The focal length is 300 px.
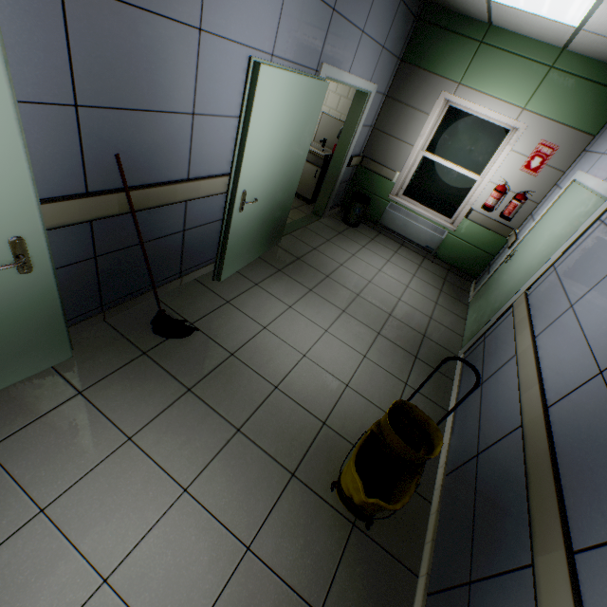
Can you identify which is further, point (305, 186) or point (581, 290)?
point (305, 186)

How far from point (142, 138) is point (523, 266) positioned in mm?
4102

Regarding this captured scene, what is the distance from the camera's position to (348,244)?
209 inches

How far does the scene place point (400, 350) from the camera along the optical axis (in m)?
3.55

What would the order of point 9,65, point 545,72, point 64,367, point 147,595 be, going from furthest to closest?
point 545,72 → point 64,367 → point 147,595 → point 9,65

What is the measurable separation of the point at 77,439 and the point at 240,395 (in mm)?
1072

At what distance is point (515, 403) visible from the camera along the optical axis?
2.11m

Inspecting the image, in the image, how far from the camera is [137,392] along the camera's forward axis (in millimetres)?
2227

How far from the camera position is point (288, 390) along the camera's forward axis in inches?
104

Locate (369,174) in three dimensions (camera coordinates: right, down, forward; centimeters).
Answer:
(126, -246, 581)

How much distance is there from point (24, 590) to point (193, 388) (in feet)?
4.13

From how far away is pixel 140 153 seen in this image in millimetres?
2061

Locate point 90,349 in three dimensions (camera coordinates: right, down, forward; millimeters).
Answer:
(-1654, 357, 2357)

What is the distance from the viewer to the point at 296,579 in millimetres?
1722

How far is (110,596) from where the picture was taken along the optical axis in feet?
4.78

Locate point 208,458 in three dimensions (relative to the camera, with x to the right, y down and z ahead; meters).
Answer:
(-0.64, 1.04, 2.04)

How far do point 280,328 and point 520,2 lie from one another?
4.22 metres

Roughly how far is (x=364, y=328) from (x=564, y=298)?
186 centimetres

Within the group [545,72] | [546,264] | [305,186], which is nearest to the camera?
[546,264]

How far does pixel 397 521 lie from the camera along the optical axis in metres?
2.12

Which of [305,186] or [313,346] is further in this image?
[305,186]

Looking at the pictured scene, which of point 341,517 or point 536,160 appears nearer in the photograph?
point 341,517

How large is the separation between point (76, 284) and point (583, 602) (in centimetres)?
307
